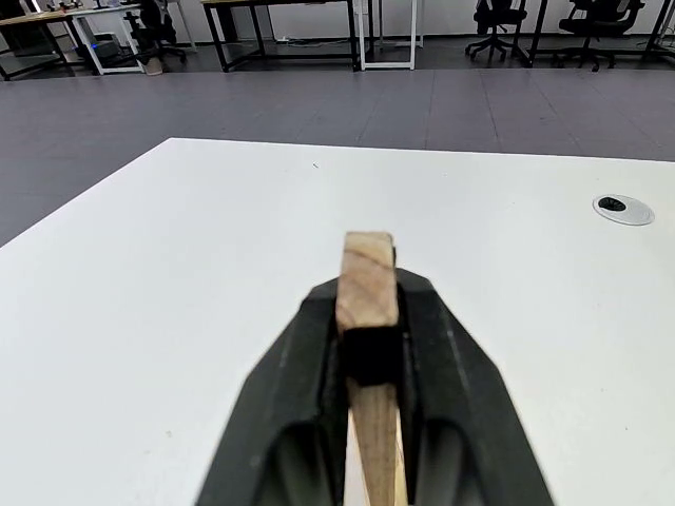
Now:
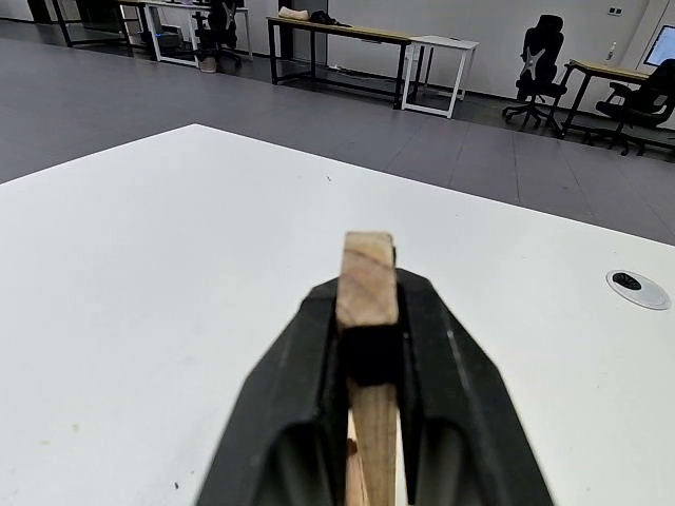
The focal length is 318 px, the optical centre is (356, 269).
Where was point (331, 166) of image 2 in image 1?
[310, 152]
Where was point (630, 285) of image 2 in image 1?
[615, 207]
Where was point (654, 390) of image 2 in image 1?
[650, 301]
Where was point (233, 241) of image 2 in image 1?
[240, 248]
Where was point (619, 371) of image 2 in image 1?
[616, 290]
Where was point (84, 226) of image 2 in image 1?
[98, 264]
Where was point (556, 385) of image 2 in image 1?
[560, 314]
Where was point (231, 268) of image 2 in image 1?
[245, 274]
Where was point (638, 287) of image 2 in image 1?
[623, 207]
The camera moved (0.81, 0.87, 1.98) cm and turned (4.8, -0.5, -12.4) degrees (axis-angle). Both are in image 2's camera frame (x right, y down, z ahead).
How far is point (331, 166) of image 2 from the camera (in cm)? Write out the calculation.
Match in image 1: (310, 152)
Lens distortion: small
Corrected for the turn = (310, 152) rotated by (-4.8, 0.5, 12.4) degrees = (337, 175)
Parallax in y = 175 - 166 = 9 px, too small to triangulate
Depth: about 51.2 cm
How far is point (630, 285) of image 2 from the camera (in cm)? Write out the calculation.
Match in image 1: (615, 207)
Lens distortion: small
Corrected for the turn = (615, 207) rotated by (-4.8, 0.5, 12.4) degrees = (623, 291)
Parallax in x = 623 - 630 = -7 px, too small to triangulate
Depth: about 34.6 cm
